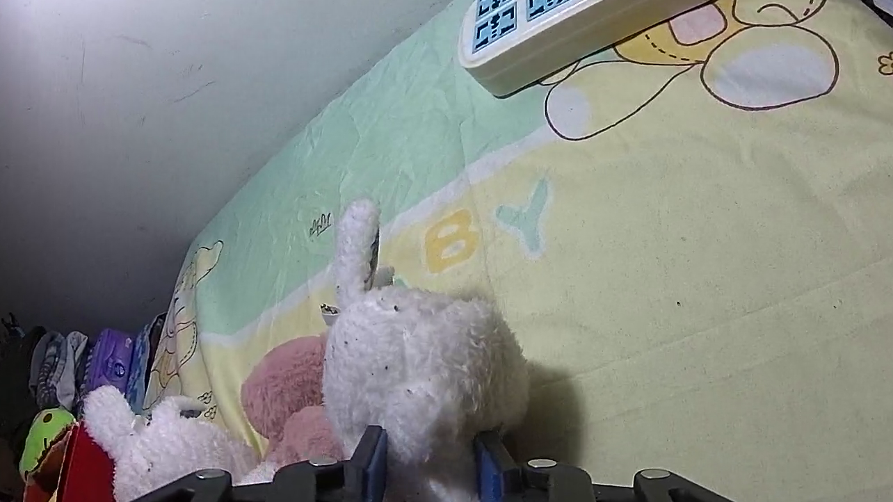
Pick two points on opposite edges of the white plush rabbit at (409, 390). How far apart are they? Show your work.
Real span ≈ 6.2 cm
Edge pixels: (322, 386), (528, 397)
Apparent span = √((528 - 322)² + (397 - 386)²) = 206 px
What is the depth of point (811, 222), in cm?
14.2
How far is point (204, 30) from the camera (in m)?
0.438
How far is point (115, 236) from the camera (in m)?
0.703
